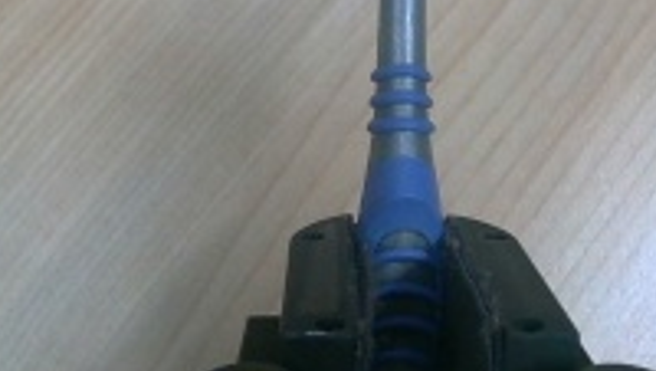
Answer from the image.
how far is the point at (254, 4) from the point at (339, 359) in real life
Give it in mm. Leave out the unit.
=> 119
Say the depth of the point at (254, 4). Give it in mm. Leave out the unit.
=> 176
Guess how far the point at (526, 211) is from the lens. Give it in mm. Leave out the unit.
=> 165
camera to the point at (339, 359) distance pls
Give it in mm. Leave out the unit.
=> 76
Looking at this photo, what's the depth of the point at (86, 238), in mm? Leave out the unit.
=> 165
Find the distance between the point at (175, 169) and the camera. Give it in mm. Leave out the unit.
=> 168
